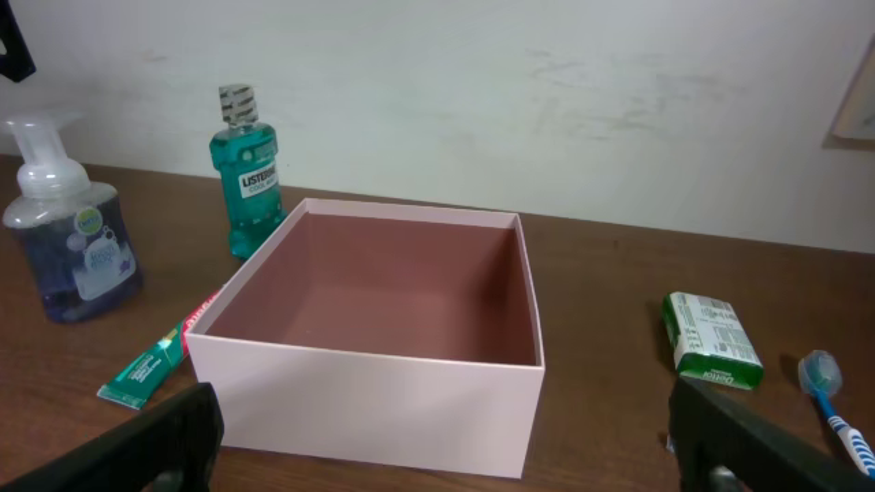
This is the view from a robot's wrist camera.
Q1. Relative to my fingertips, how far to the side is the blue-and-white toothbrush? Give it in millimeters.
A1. 293 mm right, more or less.

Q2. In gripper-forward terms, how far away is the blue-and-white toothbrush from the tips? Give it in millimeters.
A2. 197 mm more.

